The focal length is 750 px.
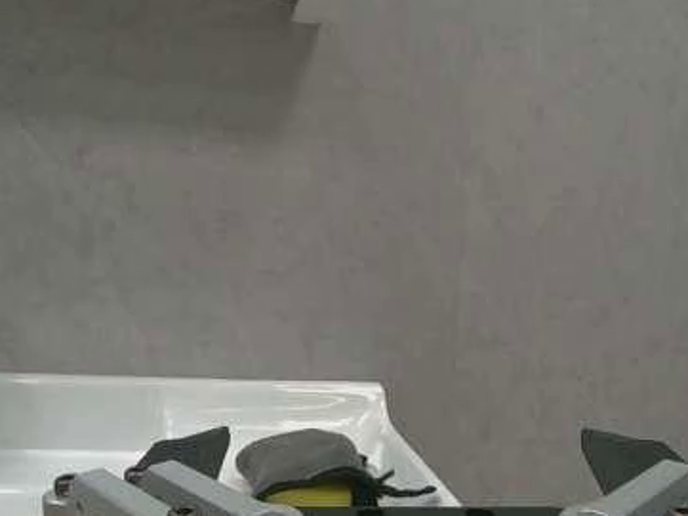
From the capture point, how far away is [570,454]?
2.725 ft

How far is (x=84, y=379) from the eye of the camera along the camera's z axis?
721 mm

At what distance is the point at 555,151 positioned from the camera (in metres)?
0.807

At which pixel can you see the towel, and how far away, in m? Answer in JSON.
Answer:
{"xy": [292, 456], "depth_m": 0.566}

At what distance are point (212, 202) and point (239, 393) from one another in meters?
0.191

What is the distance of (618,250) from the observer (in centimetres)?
82.5

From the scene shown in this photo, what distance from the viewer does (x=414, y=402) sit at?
792mm

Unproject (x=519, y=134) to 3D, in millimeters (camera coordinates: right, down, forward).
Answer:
(189, -134, 799)

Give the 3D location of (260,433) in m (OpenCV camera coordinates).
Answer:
(-0.080, 0.169, 0.716)

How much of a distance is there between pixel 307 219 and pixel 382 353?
160mm

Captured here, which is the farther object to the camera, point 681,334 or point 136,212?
point 681,334

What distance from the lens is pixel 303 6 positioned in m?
0.705

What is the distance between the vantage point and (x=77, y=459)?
690 millimetres

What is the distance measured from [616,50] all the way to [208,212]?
1.570 feet

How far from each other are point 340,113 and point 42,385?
0.391 m

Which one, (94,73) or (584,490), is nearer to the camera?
(94,73)

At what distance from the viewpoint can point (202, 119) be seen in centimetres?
74.0
